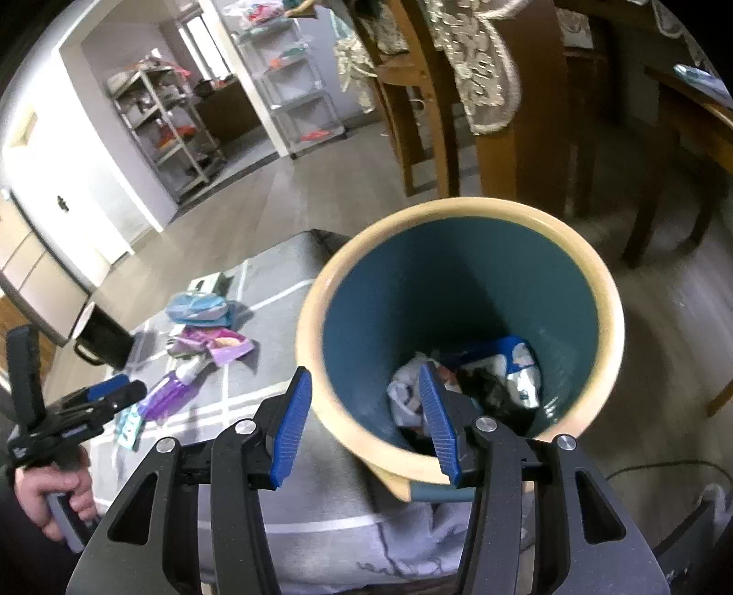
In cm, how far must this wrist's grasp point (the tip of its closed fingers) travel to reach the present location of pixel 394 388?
23.3

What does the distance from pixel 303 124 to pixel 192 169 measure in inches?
54.82

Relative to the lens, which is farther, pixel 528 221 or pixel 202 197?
pixel 202 197

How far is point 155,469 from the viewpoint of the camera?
0.050 metres

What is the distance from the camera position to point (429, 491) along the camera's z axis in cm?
12.8

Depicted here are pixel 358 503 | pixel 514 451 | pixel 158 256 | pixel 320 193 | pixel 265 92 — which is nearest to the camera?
pixel 514 451

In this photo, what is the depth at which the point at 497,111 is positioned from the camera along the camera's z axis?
0.728ft

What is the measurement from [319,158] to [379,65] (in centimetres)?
83.0

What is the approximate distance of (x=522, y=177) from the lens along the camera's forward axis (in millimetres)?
268

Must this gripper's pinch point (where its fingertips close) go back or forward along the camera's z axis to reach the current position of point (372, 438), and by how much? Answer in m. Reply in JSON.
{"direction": "forward", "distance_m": 0.026}

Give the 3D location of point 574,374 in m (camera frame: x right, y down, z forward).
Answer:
(0.178, 0.062, 0.189)

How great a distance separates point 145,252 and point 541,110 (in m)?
2.267

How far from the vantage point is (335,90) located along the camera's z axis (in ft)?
4.019

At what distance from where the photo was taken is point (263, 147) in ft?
6.493

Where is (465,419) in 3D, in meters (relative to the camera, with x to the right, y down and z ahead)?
(0.031, 0.037, 0.081)

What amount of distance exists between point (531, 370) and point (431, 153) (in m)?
0.905

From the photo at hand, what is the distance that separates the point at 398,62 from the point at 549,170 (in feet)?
1.162

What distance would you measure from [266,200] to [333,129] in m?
0.598

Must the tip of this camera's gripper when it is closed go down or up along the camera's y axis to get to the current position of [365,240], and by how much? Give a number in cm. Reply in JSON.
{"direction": "up", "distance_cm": 9.9}

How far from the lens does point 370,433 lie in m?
0.160

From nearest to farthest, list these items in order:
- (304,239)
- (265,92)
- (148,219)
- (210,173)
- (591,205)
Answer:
1. (304,239)
2. (591,205)
3. (265,92)
4. (148,219)
5. (210,173)

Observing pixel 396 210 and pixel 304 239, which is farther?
pixel 396 210

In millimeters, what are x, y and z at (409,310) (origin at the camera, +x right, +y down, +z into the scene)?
(53, 10, 355)

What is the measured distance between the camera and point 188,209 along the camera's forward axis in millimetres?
1701

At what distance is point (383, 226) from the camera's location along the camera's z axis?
28.1cm

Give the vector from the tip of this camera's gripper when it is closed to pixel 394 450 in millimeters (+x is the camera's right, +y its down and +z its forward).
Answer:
(14, 49, 18)

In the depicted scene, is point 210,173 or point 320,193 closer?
point 320,193
